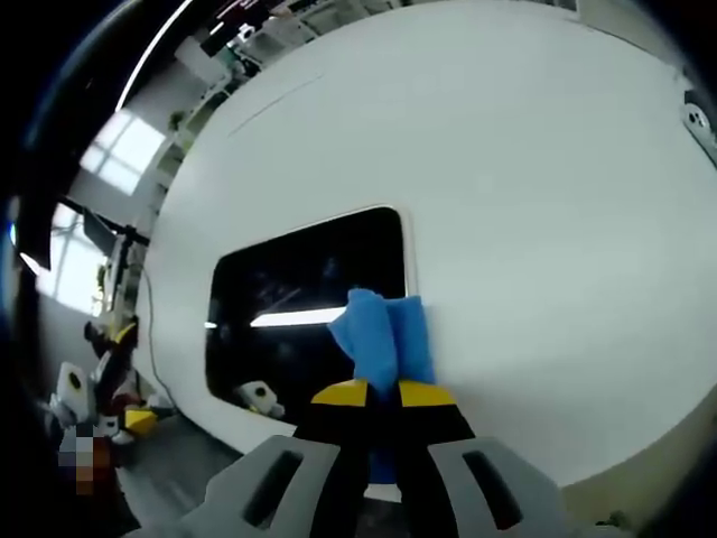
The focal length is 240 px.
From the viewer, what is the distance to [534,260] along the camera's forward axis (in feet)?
0.39

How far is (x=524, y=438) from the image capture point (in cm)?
9.0

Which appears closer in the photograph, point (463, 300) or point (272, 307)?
point (463, 300)

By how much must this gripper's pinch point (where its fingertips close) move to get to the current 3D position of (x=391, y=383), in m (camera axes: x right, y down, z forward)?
(-0.002, -0.005, -0.027)

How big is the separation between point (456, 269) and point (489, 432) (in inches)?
4.01

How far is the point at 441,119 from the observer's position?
0.584 feet

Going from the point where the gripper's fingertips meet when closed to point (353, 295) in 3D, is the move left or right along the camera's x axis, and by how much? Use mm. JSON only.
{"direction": "left", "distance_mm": 21}

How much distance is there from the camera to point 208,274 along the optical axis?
256mm

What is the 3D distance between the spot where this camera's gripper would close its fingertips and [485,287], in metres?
0.07

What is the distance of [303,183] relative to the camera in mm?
223

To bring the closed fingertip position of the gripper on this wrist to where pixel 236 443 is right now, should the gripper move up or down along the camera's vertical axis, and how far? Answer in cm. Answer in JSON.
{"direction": "down", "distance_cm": 11.8}

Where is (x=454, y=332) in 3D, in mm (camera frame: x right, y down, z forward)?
(48, 34, 128)

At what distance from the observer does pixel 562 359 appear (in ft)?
0.31

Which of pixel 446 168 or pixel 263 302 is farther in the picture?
pixel 263 302

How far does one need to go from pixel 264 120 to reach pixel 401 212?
0.38m

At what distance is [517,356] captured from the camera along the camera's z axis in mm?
109

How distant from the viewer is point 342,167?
206 millimetres

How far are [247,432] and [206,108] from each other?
4.57 metres

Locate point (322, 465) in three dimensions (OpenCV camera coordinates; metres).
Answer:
(-0.014, 0.052, 0.048)

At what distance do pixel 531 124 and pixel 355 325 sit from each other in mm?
217

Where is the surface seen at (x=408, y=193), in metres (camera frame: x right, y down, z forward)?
(0.027, -0.061, 0.168)

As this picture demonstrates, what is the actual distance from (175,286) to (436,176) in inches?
16.95

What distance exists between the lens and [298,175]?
231 mm

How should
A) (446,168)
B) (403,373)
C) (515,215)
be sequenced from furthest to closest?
(446,168)
(515,215)
(403,373)

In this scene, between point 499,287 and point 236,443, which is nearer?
point 499,287

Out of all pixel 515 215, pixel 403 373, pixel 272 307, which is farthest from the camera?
pixel 272 307

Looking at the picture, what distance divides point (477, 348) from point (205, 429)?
0.31 metres
